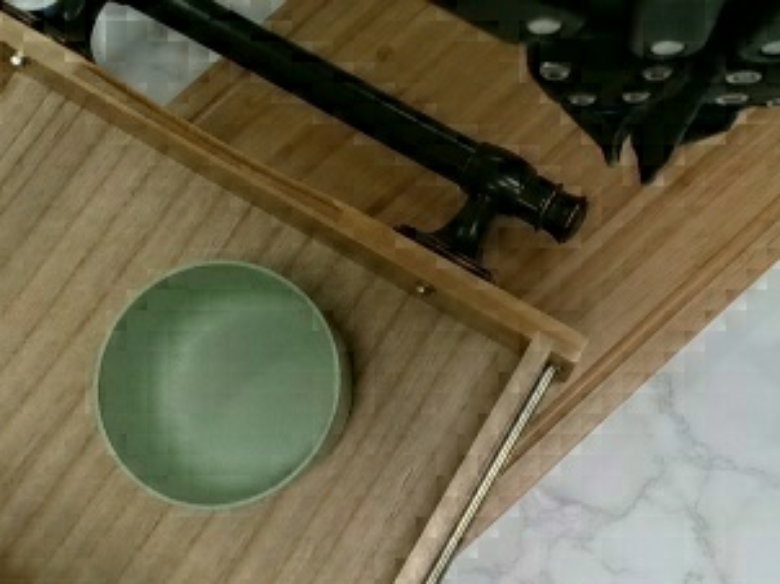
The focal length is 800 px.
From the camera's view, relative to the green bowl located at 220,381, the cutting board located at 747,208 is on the right.
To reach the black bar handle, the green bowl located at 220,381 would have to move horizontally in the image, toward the right.
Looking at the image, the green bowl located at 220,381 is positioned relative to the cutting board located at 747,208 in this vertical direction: down.
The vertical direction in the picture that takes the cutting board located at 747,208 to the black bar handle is up.
